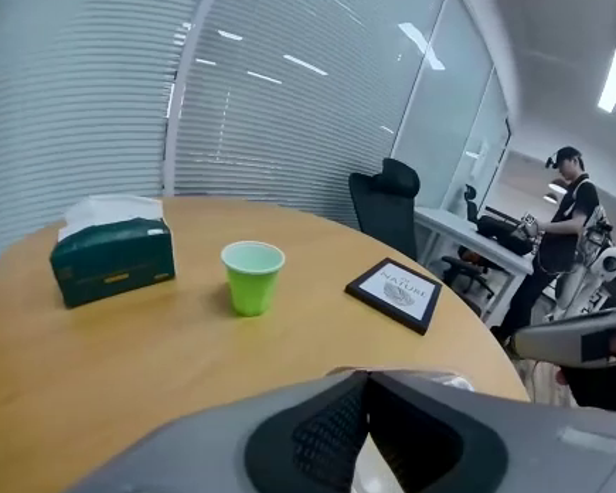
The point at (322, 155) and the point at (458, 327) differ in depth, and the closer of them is the point at (458, 327).
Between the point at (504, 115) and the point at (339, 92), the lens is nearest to the point at (339, 92).
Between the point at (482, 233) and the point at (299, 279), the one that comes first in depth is the point at (299, 279).
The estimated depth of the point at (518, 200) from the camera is 2566 millimetres.
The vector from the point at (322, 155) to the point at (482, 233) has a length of 1190 millimetres.
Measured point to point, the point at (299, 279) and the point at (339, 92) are 867 millimetres apart.
